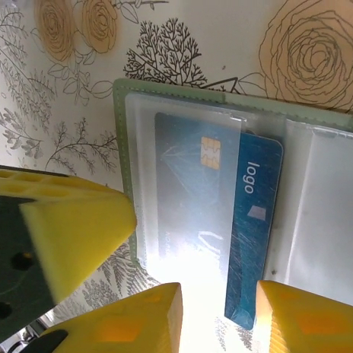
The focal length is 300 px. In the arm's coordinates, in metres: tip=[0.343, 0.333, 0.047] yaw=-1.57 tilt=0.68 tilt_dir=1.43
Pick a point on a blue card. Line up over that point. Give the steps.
Blue card: at (256, 229)
Where the gripper would land: (266, 253)
Error right in the picture ~ -0.004 m
Error up in the picture ~ 0.009 m
Picture right, in the arm's axes = (cos(yaw), sin(yaw)) = (cos(-1.57), sin(-1.57)) = (0.001, -1.000)
Picture up, in the arm's axes = (-sin(yaw), cos(yaw)) = (1.000, 0.001)
Move = error right * picture right + error up * picture up = -0.004 * (0.001, -1.000) + 0.009 * (1.000, 0.001) = (0.009, 0.004) m
Target = tip + move = (0.343, 0.333) + (0.009, 0.004) = (0.352, 0.337) m
Length of the move = sqrt(0.009**2 + 0.004**2) = 0.010 m
Lined up before the move (within 0.02 m)? 0.010 < 0.02, so yes
